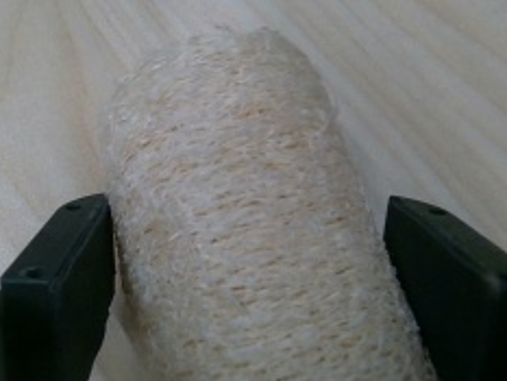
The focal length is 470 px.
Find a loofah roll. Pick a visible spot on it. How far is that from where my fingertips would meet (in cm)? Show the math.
Where the fingertips would meet: pixel (239, 218), depth ≈ 11.2 cm
Loofah roll: pixel (275, 332), depth ≈ 6.7 cm
Ahead = object depth - fingertip depth = 6.7 - 11.2 = -4.5 cm
Right of the fingertips ≈ 0.2 cm
Down from the fingertips ≈ 1.3 cm
Total distance = sqrt(ahead^2 + right^2 + down^2) = sqrt((-4.5)^2 + 0.2^2 + 1.3^2) = 4.7 cm
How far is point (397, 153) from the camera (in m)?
0.127
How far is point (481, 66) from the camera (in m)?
0.135
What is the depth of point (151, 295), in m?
0.076
